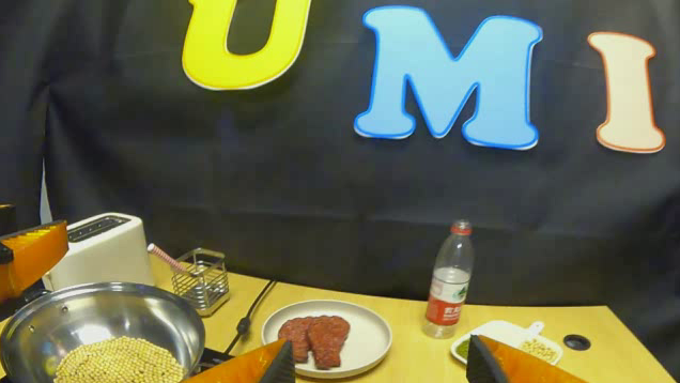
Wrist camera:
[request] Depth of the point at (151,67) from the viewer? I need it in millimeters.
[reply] Approximately 679 mm.
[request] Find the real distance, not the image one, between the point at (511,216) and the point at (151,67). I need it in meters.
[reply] They're about 0.874 m apart.
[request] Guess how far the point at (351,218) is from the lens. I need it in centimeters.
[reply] I'd say 65.9 cm.
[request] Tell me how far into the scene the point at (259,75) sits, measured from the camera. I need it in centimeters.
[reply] 64.2 cm, roughly.
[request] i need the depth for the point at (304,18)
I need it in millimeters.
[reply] I'd say 617 mm.
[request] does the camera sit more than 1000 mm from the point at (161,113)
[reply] no
